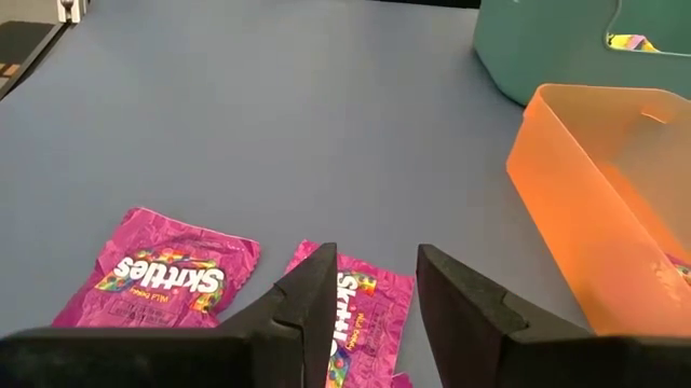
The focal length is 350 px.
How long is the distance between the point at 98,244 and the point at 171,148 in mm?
83

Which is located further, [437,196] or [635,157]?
[635,157]

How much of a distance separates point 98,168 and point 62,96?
0.298ft

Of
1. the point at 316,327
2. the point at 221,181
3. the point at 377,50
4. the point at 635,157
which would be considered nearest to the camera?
the point at 316,327

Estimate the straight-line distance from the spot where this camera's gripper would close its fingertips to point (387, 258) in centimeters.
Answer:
11.0

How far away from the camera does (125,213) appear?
21.2cm

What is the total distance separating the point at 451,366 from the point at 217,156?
21.8 cm

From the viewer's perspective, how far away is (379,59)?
1.199 feet

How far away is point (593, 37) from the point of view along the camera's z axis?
0.271m

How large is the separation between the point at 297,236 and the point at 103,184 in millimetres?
130

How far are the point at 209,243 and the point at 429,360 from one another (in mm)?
136

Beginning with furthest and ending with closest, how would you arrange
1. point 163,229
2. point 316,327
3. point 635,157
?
point 635,157 → point 163,229 → point 316,327

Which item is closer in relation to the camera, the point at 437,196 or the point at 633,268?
the point at 633,268

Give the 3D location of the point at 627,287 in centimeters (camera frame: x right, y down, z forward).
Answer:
(14.1, 4.7, 17.6)

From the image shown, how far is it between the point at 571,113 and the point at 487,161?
6.8cm

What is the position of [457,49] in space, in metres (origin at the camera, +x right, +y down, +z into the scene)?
(0.126, -0.169, 0.404)

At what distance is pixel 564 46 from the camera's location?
0.285 m

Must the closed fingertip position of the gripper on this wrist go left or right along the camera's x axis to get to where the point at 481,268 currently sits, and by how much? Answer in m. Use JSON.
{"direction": "right", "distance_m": 0.073}

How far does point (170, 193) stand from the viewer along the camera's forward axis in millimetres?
226

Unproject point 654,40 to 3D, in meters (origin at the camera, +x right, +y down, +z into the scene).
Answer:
(0.377, -0.191, 0.431)

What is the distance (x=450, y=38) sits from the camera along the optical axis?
1.378 feet

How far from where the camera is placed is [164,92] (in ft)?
0.949

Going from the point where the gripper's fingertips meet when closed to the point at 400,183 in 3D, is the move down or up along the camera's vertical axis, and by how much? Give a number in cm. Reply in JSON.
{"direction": "up", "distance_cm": 2.7}

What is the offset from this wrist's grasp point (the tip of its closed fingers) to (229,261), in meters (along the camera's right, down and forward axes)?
(-0.076, 0.018, 0.086)

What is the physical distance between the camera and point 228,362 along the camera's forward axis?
0.117ft

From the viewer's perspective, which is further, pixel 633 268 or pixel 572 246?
pixel 572 246

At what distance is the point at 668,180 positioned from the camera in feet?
0.860
